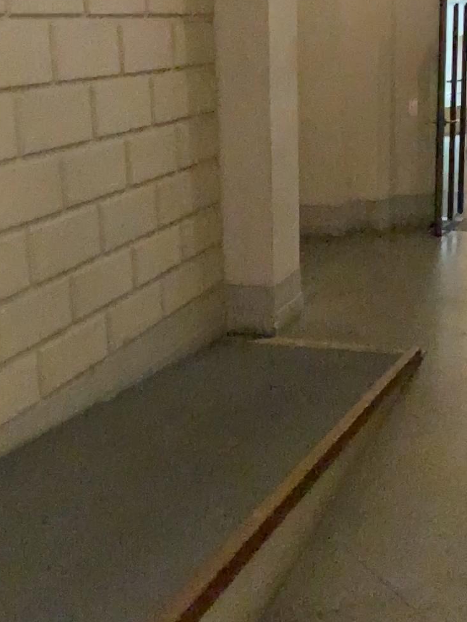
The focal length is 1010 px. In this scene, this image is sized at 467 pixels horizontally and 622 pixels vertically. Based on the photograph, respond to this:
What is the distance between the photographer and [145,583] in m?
3.06

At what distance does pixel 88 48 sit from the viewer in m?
4.65

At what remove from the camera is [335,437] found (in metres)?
4.32

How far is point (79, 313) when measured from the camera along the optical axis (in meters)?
4.74

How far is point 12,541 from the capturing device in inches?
132

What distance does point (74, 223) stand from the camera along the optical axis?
464cm

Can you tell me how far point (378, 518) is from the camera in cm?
411

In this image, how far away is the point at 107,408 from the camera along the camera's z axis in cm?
483

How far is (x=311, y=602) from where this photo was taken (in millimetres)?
3521
